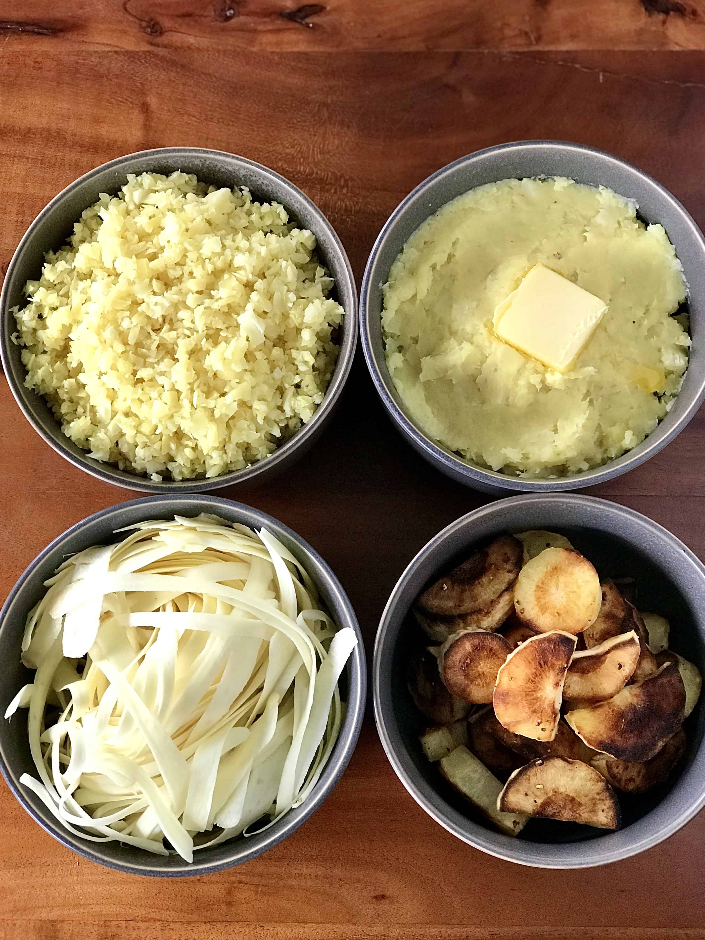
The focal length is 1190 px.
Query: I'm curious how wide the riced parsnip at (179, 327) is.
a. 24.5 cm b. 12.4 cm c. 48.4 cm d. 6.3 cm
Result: b.
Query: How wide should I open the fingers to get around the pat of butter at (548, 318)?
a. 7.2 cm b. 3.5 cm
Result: b.
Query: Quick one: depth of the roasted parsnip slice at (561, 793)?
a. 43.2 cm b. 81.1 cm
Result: a.
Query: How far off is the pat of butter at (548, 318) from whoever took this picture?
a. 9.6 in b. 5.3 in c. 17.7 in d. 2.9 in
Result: c.
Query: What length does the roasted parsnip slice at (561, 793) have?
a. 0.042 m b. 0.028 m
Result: a.
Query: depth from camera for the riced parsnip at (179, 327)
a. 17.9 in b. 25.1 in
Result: a.
